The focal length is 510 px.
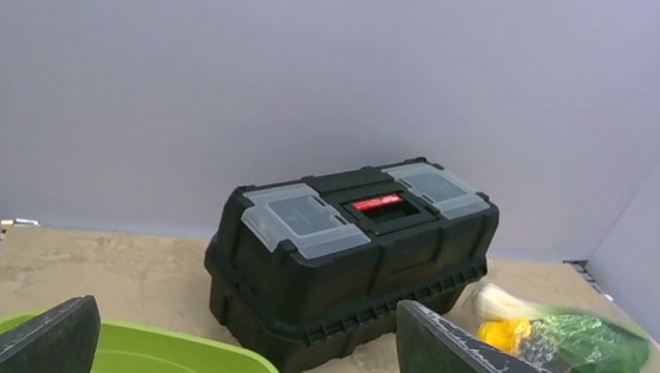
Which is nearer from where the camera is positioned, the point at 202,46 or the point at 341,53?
the point at 202,46

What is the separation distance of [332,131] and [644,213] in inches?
26.38

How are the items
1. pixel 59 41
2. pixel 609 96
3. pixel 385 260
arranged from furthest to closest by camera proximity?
pixel 609 96, pixel 59 41, pixel 385 260

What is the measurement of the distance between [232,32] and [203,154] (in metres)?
0.20

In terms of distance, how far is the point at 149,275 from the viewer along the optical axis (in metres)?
0.77

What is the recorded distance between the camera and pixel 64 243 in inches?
30.72

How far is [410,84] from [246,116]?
269 mm

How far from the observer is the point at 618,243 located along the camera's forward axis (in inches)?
44.38

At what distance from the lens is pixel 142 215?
0.86 metres

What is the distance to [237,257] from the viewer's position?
0.65m

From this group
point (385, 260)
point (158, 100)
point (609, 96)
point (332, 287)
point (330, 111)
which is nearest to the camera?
point (332, 287)

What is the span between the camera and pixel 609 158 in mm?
1034

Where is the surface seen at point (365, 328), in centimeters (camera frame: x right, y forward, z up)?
(4.8, 70.1, -19.7)

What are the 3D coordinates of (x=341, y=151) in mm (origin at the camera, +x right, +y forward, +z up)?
(18, 888, 58)

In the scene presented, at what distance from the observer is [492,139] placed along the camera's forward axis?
948 millimetres

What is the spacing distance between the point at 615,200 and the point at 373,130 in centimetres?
56.1

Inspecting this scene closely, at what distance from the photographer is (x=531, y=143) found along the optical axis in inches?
38.29

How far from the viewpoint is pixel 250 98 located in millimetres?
798

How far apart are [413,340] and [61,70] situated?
0.74 metres

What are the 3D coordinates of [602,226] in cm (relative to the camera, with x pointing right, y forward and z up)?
(56.7, 113.0, -8.6)

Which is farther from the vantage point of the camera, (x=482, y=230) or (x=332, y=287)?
(x=482, y=230)

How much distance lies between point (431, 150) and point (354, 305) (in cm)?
38.4

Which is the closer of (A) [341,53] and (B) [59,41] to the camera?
(B) [59,41]
